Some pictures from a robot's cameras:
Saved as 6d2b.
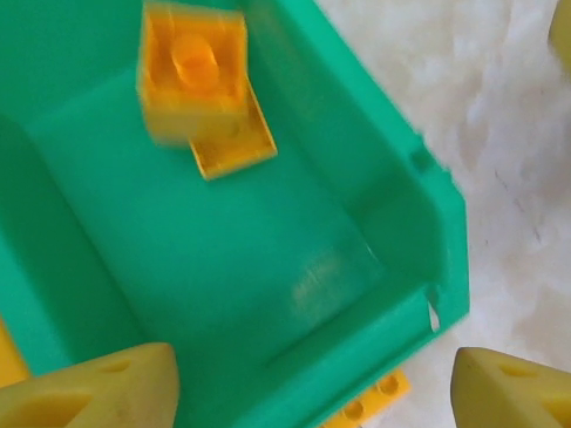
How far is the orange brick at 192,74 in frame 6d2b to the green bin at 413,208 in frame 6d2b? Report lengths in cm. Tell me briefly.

Close to 9.2 cm.

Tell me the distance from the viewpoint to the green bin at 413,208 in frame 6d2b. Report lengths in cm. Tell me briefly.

Around 14.5 cm.

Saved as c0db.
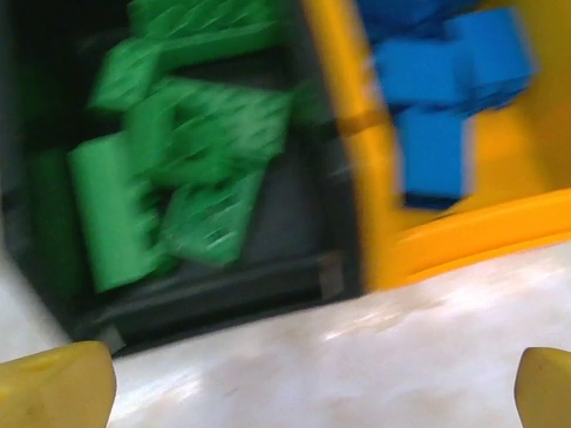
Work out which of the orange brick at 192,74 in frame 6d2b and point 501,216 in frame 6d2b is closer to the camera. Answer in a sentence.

The orange brick at 192,74 in frame 6d2b is nearer.

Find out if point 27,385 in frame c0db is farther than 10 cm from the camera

No

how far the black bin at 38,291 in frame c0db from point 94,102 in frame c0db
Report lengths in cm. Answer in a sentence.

It comes to 9.5 cm.

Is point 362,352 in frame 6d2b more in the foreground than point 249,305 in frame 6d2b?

Yes

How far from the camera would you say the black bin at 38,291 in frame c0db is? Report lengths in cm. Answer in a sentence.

That's 16.0 cm.

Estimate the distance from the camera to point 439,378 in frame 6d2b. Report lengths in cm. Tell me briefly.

19.8 cm, roughly.

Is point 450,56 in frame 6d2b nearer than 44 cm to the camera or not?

Yes

